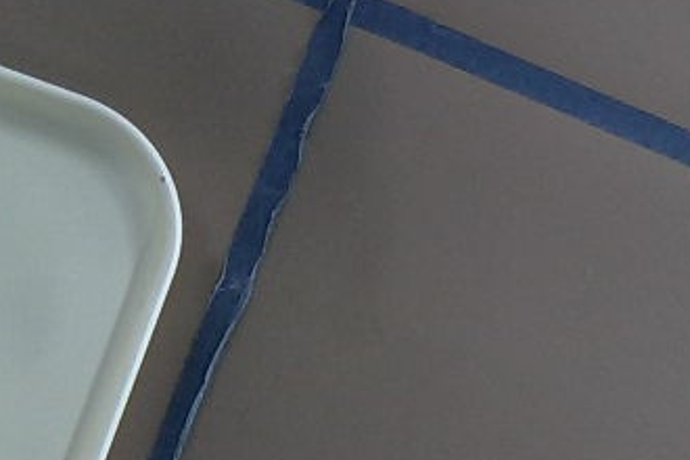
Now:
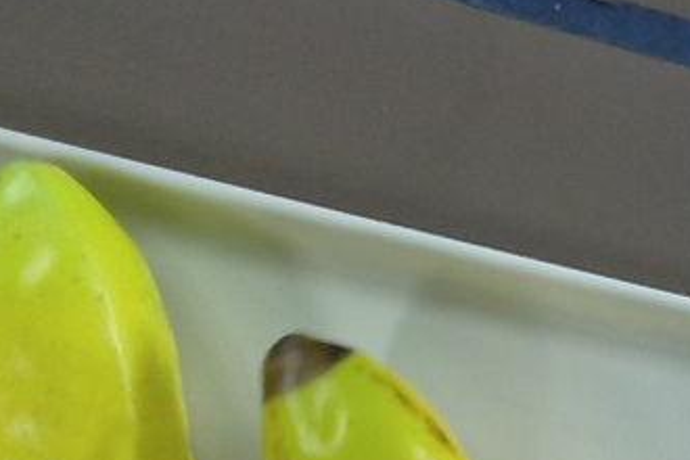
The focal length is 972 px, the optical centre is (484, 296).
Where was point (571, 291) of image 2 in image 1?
out of view
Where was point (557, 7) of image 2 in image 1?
out of view
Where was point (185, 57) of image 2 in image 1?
out of view
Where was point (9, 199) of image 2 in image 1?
out of view
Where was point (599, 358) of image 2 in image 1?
out of view
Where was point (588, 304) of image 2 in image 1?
out of view
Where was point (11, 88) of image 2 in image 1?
out of view
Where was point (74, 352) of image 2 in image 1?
out of view
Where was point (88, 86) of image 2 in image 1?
out of view
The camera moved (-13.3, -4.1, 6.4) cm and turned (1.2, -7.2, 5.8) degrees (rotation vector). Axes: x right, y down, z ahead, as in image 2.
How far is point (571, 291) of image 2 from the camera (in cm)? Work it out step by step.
Match in image 1: out of view, so can't triangulate
Depth by eye: about 19.2 cm
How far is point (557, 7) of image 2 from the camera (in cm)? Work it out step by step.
Match in image 1: out of view, so can't triangulate
Depth by eye: about 20.1 cm
